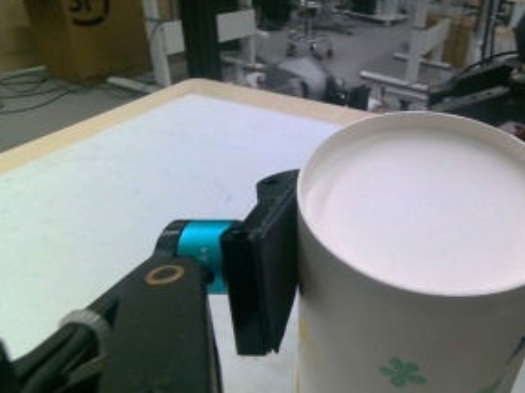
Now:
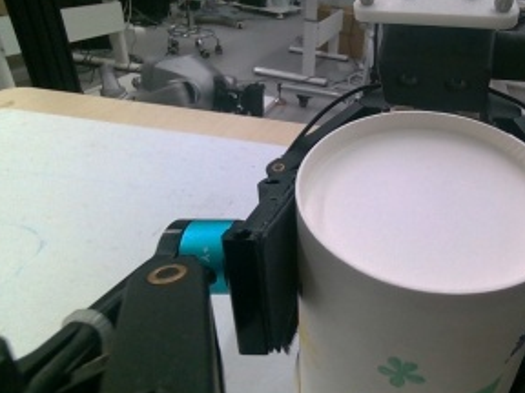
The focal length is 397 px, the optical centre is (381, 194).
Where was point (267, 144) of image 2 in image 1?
hidden
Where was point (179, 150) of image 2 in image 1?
[320, 135]
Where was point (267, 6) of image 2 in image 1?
[375, 14]
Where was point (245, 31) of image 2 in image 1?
[354, 37]
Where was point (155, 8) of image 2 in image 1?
[279, 15]
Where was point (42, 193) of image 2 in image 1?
[224, 160]
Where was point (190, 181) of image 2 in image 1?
hidden
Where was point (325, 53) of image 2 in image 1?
[428, 61]
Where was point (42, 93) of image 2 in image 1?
[213, 83]
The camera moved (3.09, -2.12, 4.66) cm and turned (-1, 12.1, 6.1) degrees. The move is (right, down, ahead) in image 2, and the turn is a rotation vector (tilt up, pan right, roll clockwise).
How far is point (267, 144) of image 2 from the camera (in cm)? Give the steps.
In image 1: hidden, so can't triangulate
Depth by eye ≈ 47.1 cm
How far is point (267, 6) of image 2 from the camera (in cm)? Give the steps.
In image 1: (375, 14)
Lens distortion: small
Without the rotation = (375, 14) rotated by (1, -12.1, -6.1) degrees = (269, 6)
Shift in x = 269 - 267 = 2 px, too small to triangulate
Depth by eye ≈ 453.5 cm
